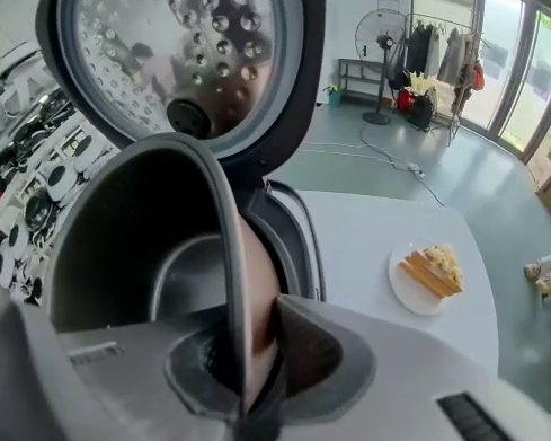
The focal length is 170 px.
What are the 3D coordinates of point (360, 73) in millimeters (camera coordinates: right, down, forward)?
(1376, -2396, 2076)

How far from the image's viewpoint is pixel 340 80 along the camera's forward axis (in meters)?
2.347

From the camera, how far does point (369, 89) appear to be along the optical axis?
2.203 meters

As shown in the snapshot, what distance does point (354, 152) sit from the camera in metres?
1.654

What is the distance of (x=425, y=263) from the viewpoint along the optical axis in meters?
0.223

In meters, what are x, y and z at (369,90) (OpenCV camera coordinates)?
(1.570, -2.182, 2.218)

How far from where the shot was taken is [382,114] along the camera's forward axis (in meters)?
2.042

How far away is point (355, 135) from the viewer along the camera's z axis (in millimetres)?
1837

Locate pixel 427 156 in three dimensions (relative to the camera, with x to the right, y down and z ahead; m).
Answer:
(1.715, -0.718, 1.458)

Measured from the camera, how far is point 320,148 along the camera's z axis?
1.776 meters

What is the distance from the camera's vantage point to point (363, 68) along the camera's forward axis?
195.7 centimetres

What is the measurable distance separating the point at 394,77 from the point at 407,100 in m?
0.414

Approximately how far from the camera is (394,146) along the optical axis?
1.631m
